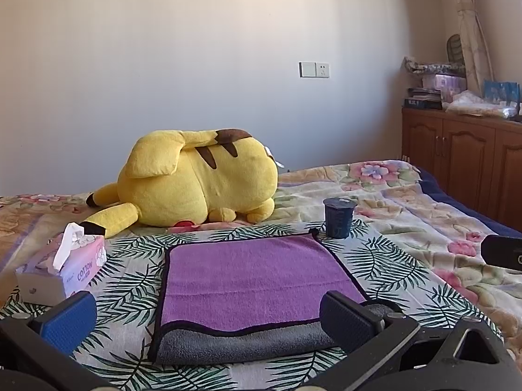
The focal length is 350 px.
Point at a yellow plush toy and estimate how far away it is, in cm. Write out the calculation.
Position in the image: (177, 175)
Edges: (173, 130), (182, 221)
Apparent size = sqrt((182 - 173)^2 + (221 - 130)^2) = 91 px
Real size: about 21.1 cm
Depth = focal length * real size / apparent size = 350 * 21.1 / 91 = 81.2 cm
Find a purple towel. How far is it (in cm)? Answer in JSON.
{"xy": [231, 289], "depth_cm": 48.0}
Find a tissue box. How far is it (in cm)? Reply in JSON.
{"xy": [42, 287], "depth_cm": 44.0}
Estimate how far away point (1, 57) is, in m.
1.505
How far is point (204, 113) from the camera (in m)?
1.727
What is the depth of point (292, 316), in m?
0.412
